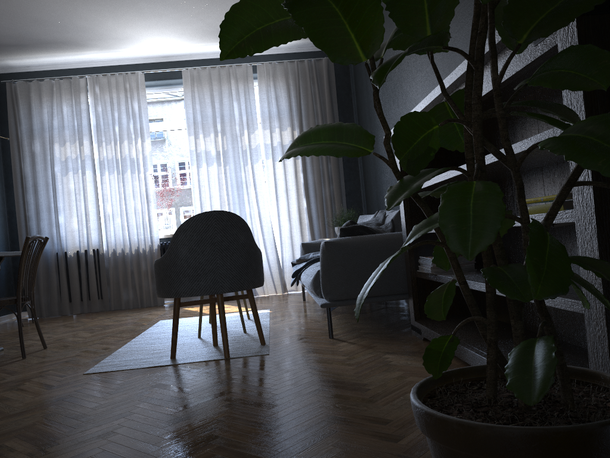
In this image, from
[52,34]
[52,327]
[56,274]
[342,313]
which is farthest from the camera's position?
[56,274]

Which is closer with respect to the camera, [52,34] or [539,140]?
[539,140]

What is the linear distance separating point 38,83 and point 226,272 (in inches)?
185

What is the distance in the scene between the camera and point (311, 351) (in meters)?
2.87

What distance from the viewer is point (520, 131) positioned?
235 centimetres

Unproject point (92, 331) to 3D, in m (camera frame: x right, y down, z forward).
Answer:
(-1.82, 0.81, 4.52)

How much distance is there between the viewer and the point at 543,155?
1814 millimetres

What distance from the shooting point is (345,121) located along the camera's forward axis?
6.60m

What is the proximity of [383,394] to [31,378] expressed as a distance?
1.99 metres

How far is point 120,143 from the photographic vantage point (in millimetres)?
6201

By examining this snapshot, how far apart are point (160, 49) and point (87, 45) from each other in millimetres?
791

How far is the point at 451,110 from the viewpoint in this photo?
110 cm

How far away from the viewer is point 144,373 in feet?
8.95

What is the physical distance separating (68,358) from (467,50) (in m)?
3.05

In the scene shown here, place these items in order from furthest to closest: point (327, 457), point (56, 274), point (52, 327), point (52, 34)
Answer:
point (56, 274)
point (52, 34)
point (52, 327)
point (327, 457)

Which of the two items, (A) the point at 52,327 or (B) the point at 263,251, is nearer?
(A) the point at 52,327

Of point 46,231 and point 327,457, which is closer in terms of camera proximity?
point 327,457

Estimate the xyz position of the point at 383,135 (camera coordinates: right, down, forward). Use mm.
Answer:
(769, -991, 5146)

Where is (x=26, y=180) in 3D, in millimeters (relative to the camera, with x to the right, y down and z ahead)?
(-3272, -663, 6206)

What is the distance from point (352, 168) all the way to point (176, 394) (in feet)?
15.6

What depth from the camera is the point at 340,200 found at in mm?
6368

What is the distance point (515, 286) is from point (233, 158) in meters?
5.70

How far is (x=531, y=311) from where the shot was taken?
2405 mm
